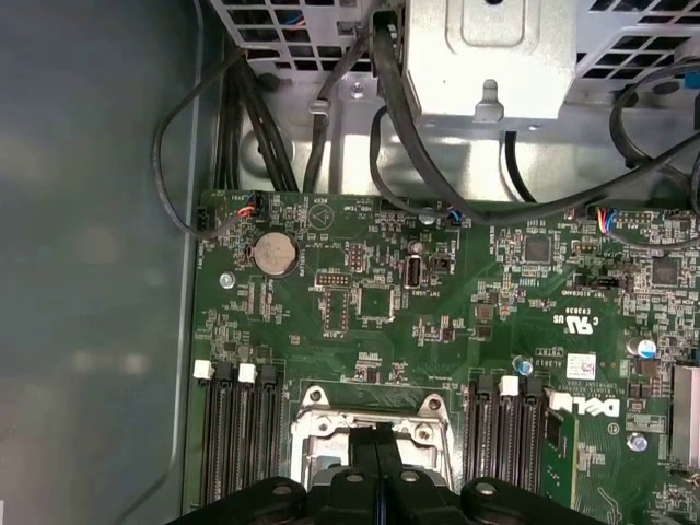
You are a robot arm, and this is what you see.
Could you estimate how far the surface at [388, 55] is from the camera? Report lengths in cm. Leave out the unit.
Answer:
13.8
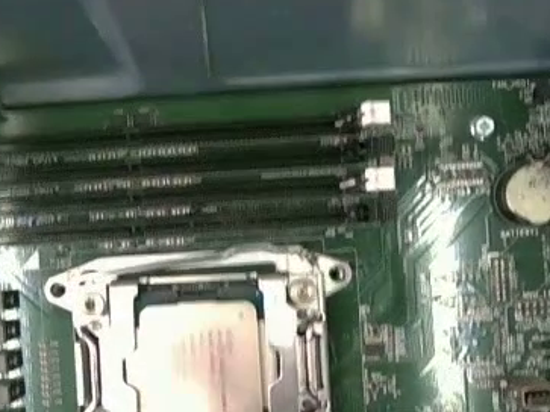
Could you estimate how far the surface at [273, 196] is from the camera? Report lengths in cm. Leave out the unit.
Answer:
20.3
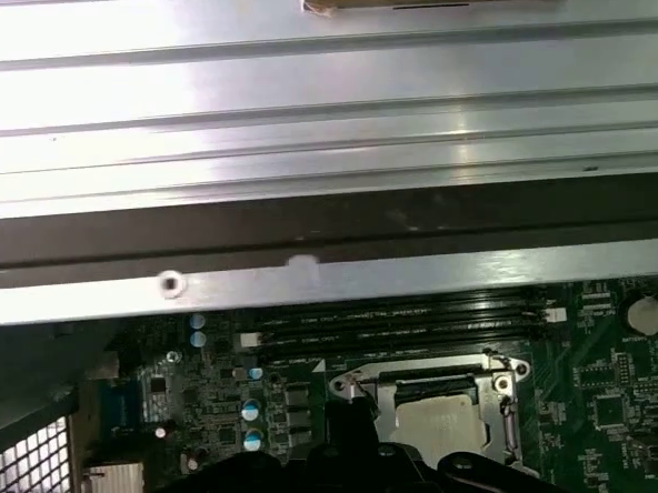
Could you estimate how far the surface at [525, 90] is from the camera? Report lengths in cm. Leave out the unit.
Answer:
26.4
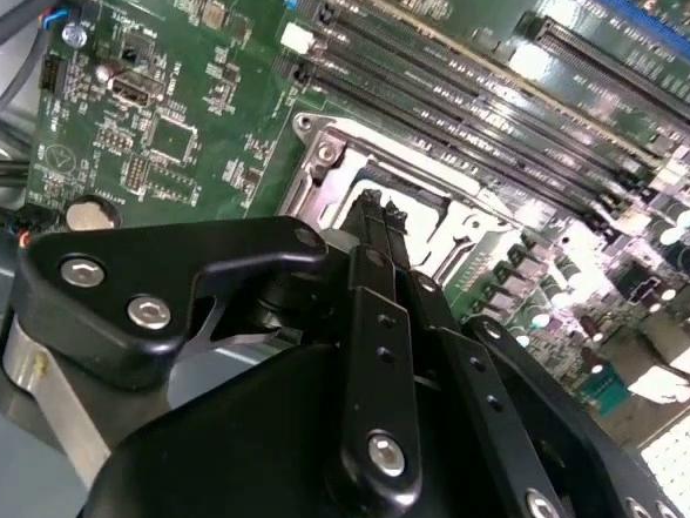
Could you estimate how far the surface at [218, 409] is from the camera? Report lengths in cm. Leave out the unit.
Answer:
6.6
